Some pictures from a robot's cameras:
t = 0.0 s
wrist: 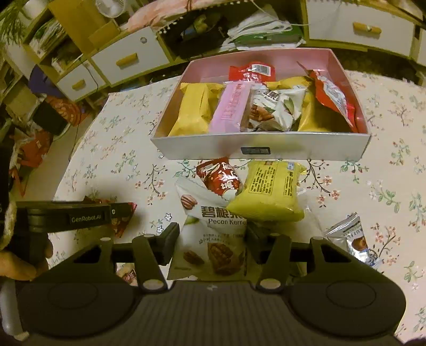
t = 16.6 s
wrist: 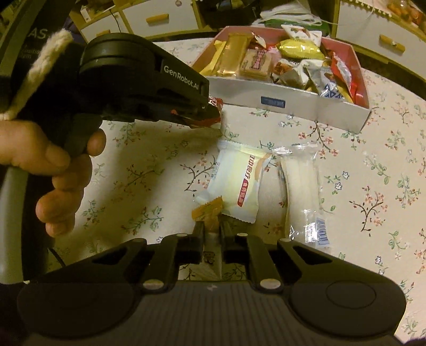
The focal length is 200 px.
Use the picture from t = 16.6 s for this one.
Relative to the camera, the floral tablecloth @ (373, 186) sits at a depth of 170 mm.
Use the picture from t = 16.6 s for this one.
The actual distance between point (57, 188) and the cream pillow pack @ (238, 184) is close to 158 mm.
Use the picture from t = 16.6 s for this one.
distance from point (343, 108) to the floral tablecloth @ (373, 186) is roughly 96 mm
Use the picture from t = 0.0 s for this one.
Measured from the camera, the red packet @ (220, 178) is 195 mm away.
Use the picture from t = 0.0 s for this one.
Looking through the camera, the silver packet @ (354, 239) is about 131 mm away.
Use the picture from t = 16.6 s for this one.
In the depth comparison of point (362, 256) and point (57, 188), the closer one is point (57, 188).
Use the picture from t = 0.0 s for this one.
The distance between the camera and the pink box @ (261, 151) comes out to 206 mm.
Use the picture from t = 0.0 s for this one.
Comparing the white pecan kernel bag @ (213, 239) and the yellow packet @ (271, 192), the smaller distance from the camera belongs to the white pecan kernel bag.
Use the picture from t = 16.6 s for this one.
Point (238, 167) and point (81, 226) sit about 215 mm from each other.
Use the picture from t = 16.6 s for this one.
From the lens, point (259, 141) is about 225 mm away.
